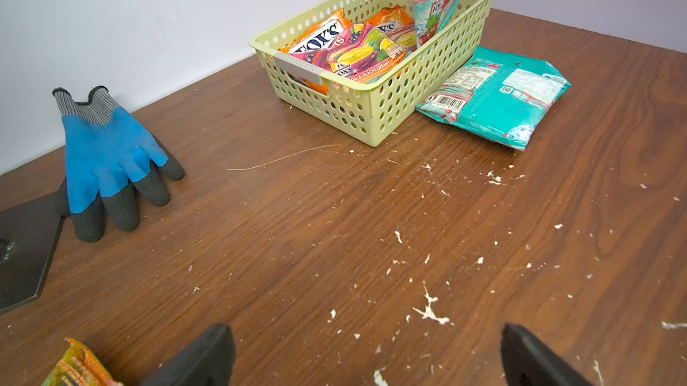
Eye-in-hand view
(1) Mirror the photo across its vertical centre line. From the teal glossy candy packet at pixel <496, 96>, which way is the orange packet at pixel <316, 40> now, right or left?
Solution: right
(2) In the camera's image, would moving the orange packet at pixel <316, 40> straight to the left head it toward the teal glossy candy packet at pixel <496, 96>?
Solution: no
